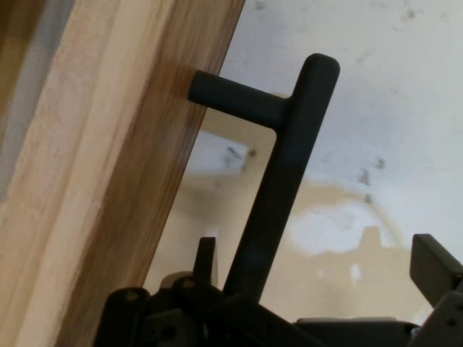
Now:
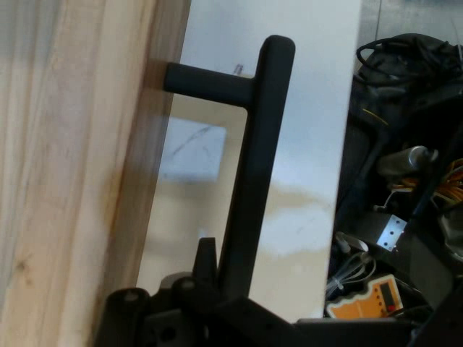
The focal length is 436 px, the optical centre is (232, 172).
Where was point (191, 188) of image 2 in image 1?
out of view
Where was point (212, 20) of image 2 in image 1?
out of view
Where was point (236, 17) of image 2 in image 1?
out of view
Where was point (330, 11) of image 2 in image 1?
out of view
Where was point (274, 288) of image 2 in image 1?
out of view
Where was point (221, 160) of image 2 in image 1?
out of view
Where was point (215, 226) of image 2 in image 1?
out of view
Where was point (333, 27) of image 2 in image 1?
out of view
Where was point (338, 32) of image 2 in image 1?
out of view
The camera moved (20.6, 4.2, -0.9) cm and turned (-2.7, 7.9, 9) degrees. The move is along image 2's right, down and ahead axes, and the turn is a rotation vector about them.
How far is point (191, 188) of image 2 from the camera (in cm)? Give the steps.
Same point in image 1: out of view, so can't triangulate
Estimated depth ~ 26.3 cm
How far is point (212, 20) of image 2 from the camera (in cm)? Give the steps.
Same point in image 1: out of view, so can't triangulate
Estimated depth ~ 26.7 cm
